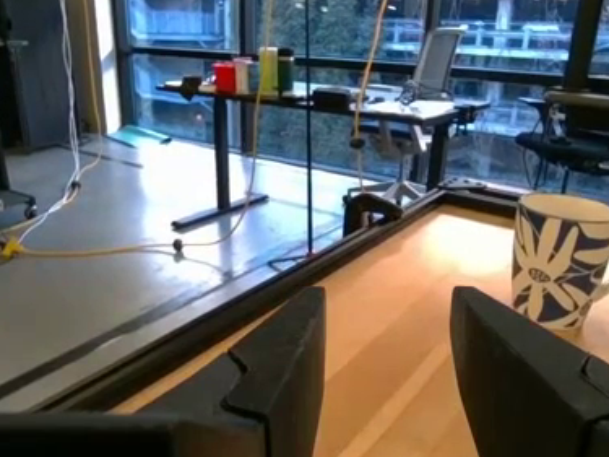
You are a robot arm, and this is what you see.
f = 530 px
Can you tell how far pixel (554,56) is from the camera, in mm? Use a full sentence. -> From where the picture was taken, pixel (554,56) is about 2922 mm away.
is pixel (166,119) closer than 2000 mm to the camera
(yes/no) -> No.
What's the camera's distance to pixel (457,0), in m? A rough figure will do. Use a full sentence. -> From the viewpoint of this photo, pixel (457,0) is 3.11 m away.
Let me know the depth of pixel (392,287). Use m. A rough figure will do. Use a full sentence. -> The range from the camera to pixel (392,287) is 0.55 m.
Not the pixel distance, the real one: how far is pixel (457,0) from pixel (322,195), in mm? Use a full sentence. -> The vector from pixel (457,0) to pixel (322,195) has a length of 1446 mm.
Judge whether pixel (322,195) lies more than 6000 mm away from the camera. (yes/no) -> No.
